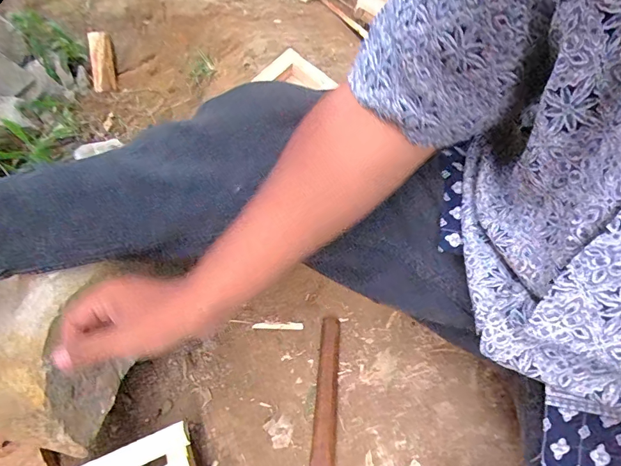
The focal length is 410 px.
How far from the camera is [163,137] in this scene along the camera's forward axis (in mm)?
440

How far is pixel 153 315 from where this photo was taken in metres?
0.341

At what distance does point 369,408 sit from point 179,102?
29.06 inches

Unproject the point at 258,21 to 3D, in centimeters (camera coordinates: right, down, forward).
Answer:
(-12.3, -50.3, 98.2)

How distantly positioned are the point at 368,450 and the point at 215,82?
27.96 inches

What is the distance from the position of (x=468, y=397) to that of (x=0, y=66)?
1.062 meters

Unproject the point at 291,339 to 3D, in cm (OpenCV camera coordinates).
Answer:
(-2.7, 15.7, 60.8)

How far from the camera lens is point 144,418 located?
0.546m

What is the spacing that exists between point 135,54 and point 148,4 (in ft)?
0.482

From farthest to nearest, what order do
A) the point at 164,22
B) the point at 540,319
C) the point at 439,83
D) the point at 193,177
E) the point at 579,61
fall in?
the point at 164,22, the point at 193,177, the point at 439,83, the point at 540,319, the point at 579,61

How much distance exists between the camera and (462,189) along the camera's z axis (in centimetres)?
35.4

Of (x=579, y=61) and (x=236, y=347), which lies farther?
(x=236, y=347)

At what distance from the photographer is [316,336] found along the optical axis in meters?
0.606

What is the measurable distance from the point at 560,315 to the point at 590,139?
10.1 centimetres

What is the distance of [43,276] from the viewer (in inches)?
18.58

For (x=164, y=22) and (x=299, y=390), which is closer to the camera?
(x=299, y=390)

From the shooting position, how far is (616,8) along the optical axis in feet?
0.617

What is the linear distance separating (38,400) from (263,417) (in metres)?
0.256

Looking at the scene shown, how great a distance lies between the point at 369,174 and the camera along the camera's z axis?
34.2 cm

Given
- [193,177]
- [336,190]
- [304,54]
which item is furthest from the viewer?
[304,54]

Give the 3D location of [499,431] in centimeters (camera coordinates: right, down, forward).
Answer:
(23.3, 24.5, 50.9)

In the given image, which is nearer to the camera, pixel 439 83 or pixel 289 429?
pixel 439 83

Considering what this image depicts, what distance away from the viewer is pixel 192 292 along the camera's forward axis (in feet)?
1.121
